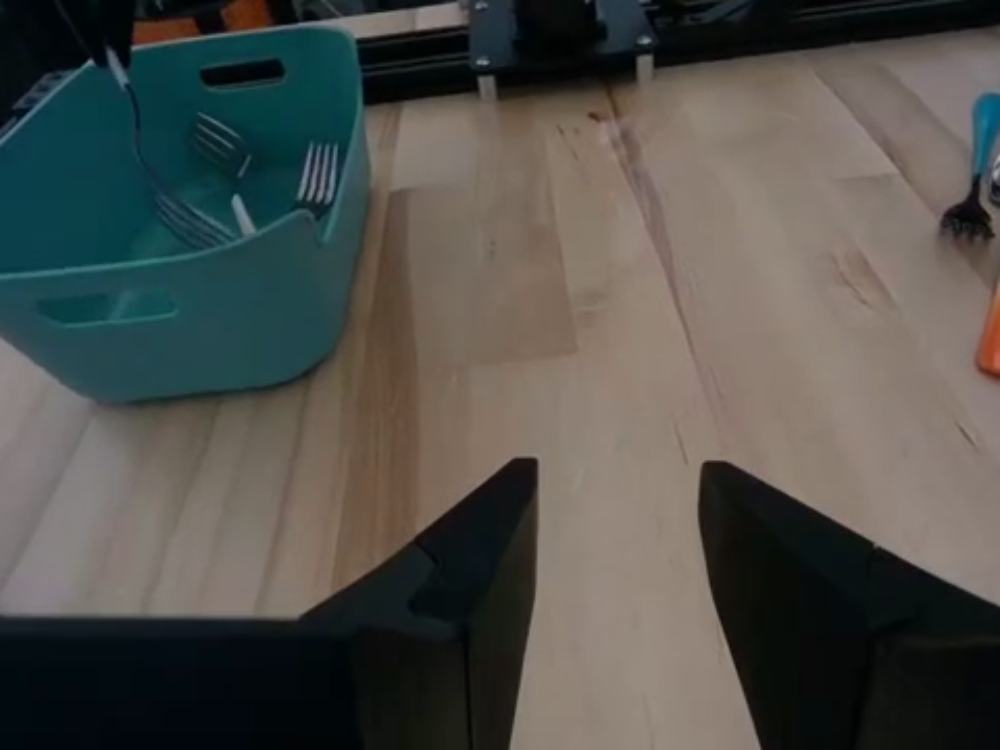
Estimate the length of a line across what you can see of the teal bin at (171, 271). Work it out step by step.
Physical size ~ 13.6 cm
Edge pixels: (117, 59), (155, 399)
Size in the image = sqrt((155 - 117)**2 + (399 - 59)**2) = 342 px
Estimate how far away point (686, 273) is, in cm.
31.4
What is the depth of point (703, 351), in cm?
28.0
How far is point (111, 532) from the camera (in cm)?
24.2
